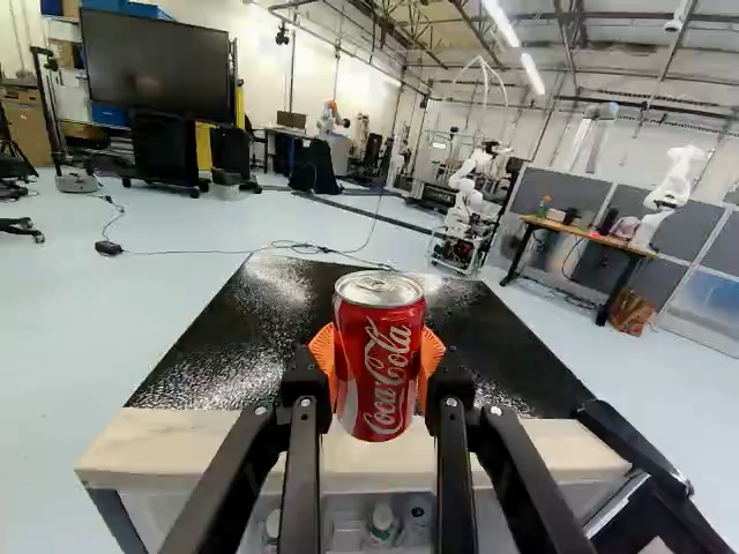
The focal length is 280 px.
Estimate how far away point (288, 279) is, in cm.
47.1
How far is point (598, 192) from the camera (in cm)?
261.7
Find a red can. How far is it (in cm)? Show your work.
Position in the image: (381, 392)
Edge pixels: (379, 271), (379, 441)
Apparent span = 441 − 271 = 170 px
Physical span ≈ 11.2 cm
Depth = focal length × physical span ÷ apparent span = 280 × 11.2 ÷ 170 = 18.4 cm
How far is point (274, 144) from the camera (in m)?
6.504
